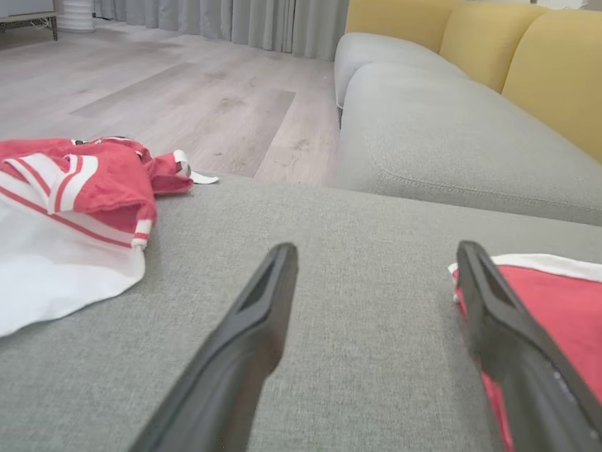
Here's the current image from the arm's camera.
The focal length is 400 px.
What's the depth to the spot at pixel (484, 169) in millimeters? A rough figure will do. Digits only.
637
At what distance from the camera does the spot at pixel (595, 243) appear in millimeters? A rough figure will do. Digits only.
396
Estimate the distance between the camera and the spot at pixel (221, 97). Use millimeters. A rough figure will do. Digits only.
2049
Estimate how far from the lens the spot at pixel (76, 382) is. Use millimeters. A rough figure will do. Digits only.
220
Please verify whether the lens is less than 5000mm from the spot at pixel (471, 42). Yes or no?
yes
